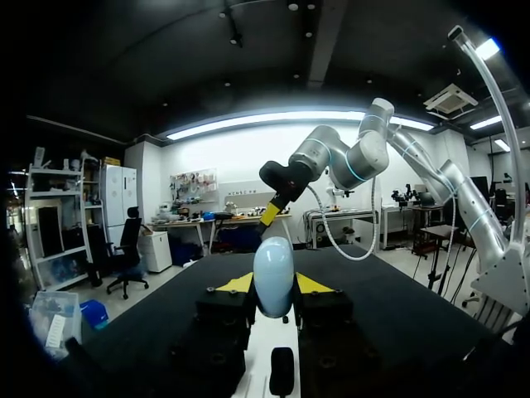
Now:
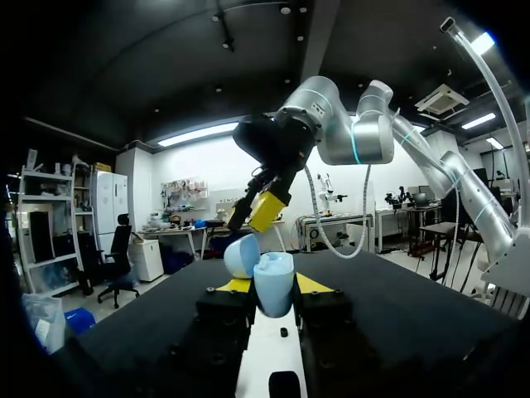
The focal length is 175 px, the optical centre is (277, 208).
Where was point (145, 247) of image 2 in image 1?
[154, 239]
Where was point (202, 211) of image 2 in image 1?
[211, 203]
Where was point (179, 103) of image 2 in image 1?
[188, 97]
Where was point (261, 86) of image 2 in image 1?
[270, 81]
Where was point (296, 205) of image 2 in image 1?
[304, 200]
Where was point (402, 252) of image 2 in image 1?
[406, 250]
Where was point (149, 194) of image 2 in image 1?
[158, 186]
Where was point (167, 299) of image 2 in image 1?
[184, 291]
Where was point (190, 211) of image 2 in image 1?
[198, 203]
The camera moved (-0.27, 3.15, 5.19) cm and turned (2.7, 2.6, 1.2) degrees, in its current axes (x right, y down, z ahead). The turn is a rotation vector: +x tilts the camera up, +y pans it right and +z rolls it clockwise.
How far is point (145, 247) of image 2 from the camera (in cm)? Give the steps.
Match in image 1: (154, 239)
Lens distortion: too large to triangulate
Estimated depth ≈ 200.1 cm
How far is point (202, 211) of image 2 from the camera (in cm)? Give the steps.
Match in image 1: (211, 203)
Lens distortion: small
With the camera's turn undone = (211, 203) rotated by (-2.7, -2.6, -1.2) degrees = (202, 213)
Shift in y = 213 - 211 = 2 px, too small to triangulate
Estimated depth ≈ 312.9 cm
